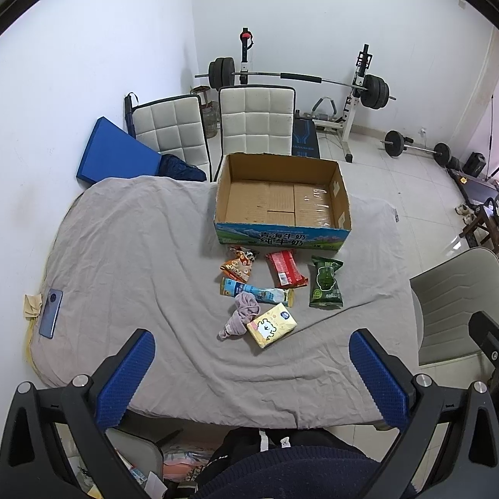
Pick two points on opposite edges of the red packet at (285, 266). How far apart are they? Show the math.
Physical span ~ 9.4 cm
Edge pixels: (280, 251), (293, 287)
Apparent span = sqrt((293 - 280)**2 + (287 - 251)**2) = 38 px
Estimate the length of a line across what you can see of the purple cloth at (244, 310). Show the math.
Physical span ~ 10.0 cm
Edge pixels: (233, 336), (252, 294)
Apparent span = sqrt((252 - 233)**2 + (336 - 294)**2) = 46 px
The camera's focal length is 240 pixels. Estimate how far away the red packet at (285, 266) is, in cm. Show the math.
Distance from the camera = focal length * physical span / apparent span = 240 * 9.4 / 38 = 59.4 cm
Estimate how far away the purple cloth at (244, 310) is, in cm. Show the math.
Distance from the camera = focal length * physical span / apparent span = 240 * 10.0 / 46 = 52.2 cm
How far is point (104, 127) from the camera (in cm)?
71.8
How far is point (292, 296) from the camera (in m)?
0.544
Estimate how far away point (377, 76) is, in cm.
145.7
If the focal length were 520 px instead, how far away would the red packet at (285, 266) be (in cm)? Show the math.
Distance from the camera = focal length * physical span / apparent span = 520 * 9.4 / 38 = 128.6 cm
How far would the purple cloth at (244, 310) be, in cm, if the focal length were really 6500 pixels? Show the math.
Distance from the camera = focal length * physical span / apparent span = 6500 * 10.0 / 46 = 1413.0 cm
